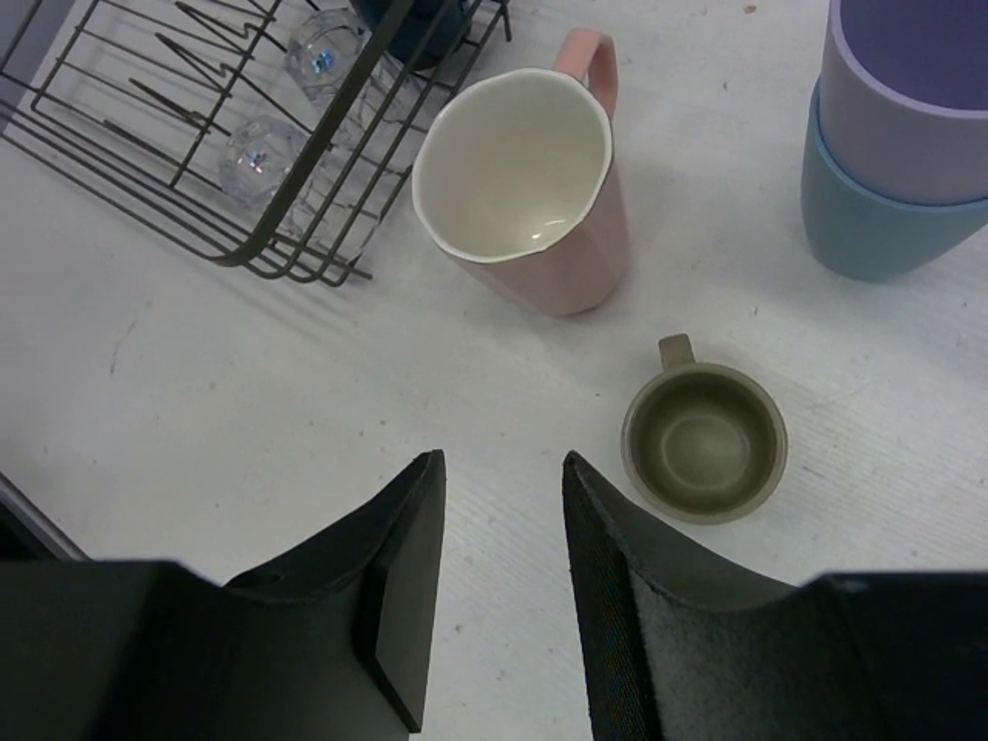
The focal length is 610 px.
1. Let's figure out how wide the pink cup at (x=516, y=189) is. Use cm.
Roughly 8.1 cm
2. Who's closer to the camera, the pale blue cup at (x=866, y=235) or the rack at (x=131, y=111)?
The pale blue cup
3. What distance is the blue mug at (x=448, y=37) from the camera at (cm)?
Roughly 34.3 cm
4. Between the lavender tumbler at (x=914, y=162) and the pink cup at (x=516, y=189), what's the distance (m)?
Roughly 0.165 m
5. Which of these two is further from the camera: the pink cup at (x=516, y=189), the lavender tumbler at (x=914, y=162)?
The pink cup
